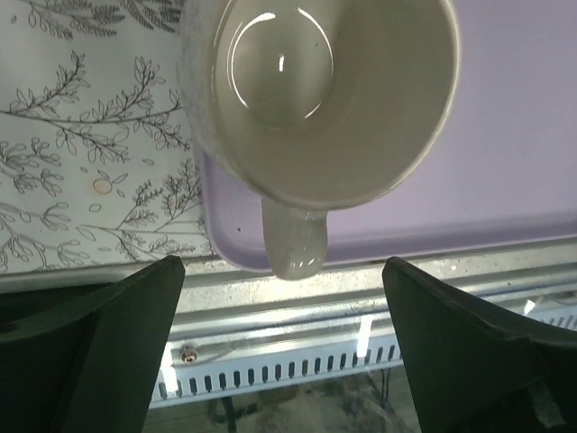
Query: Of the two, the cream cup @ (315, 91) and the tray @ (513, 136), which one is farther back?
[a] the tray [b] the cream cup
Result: [a] the tray
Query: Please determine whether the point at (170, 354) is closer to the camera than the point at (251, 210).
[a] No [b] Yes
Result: [a] No
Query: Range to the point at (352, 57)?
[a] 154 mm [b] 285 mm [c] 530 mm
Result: [a] 154 mm
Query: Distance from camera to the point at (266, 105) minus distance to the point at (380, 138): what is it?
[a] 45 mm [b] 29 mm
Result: [a] 45 mm
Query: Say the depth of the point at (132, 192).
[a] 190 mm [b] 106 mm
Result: [a] 190 mm
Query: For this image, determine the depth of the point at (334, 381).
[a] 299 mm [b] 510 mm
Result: [a] 299 mm
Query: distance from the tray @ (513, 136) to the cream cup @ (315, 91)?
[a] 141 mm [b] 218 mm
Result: [a] 141 mm
